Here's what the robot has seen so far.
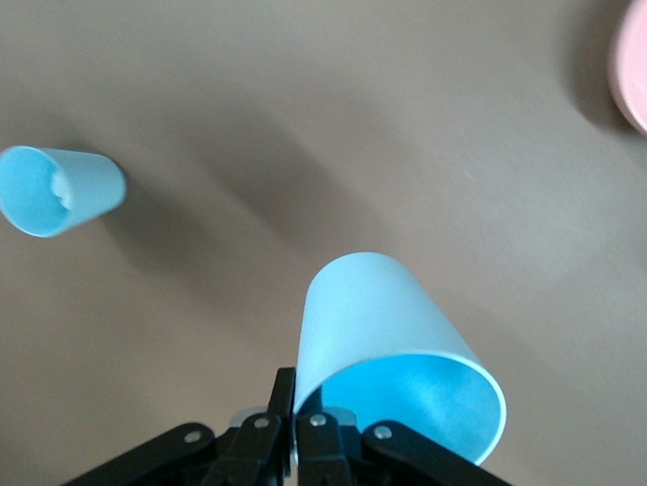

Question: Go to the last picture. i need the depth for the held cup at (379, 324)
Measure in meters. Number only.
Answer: 0.132

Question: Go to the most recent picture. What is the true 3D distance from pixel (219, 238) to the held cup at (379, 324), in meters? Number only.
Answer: 0.290

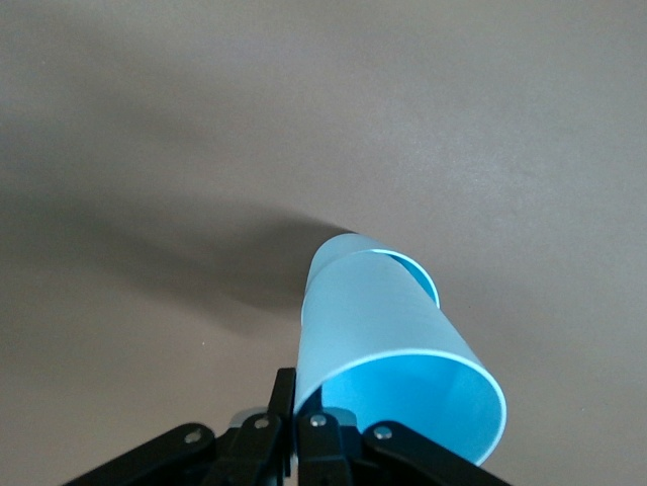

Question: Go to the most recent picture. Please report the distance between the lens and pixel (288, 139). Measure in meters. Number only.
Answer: 0.262

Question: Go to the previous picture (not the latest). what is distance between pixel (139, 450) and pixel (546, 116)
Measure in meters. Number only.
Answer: 0.344

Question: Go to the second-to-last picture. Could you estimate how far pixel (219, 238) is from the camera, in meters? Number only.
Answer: 0.392

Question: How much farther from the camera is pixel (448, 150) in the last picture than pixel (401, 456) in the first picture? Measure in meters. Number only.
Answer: 0.173

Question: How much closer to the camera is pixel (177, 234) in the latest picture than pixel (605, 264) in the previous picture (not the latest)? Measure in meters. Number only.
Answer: 0.056

